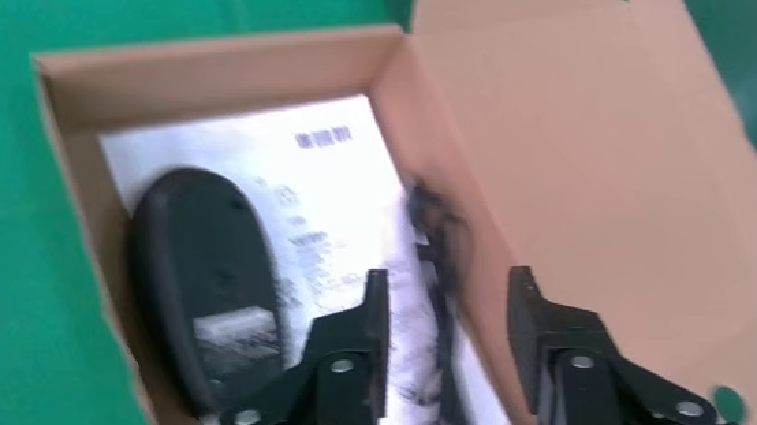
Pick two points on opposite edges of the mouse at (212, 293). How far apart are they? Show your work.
True size ≈ 6.0 cm
Endpoints: (143, 319), (275, 271)
Apparent size = √((275 − 143)² + (319 − 271)²) = 140 px
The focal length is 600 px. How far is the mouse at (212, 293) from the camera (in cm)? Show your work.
Distance = focal length × true size ÷ apparent size = 600 × 6.0 ÷ 140 = 25.7 cm
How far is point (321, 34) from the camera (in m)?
0.300
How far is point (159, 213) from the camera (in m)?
0.247
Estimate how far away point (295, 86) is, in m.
0.323
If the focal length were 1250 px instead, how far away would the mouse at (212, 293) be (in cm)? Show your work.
Distance = focal length × true size ÷ apparent size = 1250 × 6.0 ÷ 140 = 53.6 cm
